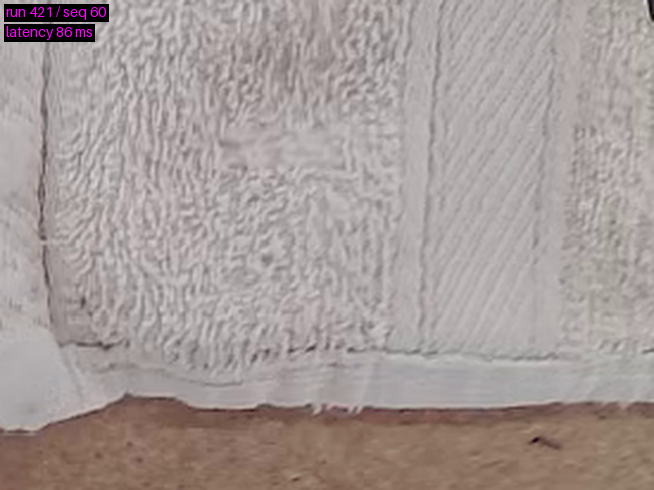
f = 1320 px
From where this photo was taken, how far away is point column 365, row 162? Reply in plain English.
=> Somewhere near 18.7 cm.
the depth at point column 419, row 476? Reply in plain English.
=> Maybe 20.1 cm.
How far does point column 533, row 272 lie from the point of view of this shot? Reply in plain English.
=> 19.7 cm or so.
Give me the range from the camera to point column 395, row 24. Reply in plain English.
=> Estimated at 18.3 cm.
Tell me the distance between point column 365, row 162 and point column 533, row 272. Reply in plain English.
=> Around 3.2 cm, point to point.
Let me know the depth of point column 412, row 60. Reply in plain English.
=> Approximately 18.5 cm.
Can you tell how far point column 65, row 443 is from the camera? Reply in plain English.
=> 18.7 cm from the camera.
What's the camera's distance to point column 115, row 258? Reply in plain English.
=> It's 18.2 cm away.
